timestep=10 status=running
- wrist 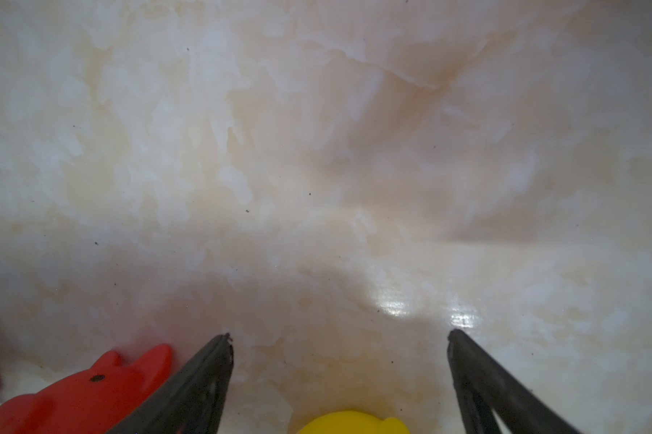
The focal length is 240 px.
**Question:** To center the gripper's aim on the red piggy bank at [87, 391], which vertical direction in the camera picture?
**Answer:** down

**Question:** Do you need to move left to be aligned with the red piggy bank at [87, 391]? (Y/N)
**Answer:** Y

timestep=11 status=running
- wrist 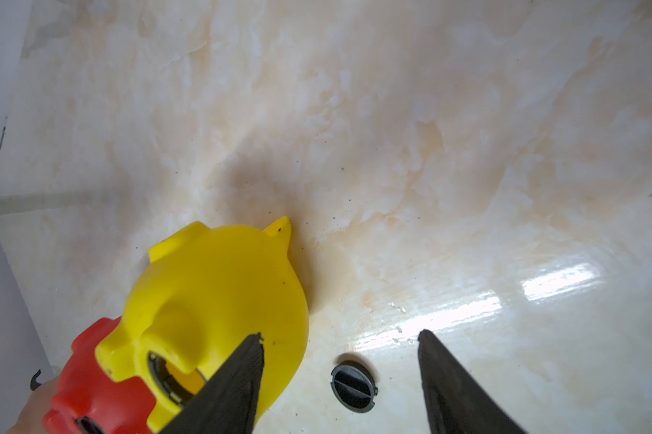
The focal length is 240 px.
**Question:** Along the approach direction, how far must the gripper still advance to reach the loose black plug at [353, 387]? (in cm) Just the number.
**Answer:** 5.1

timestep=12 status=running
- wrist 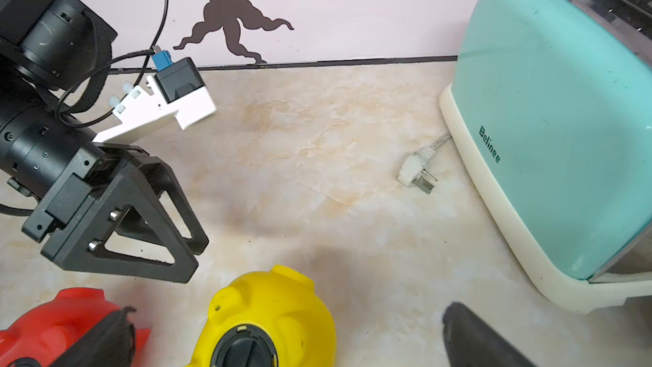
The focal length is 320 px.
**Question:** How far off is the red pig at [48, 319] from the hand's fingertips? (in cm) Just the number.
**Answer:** 25.4

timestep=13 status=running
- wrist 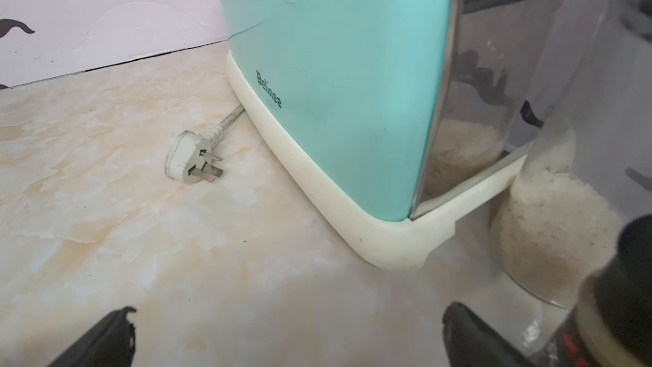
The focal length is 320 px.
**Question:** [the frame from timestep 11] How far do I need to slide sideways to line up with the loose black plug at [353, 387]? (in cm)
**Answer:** right 1.1

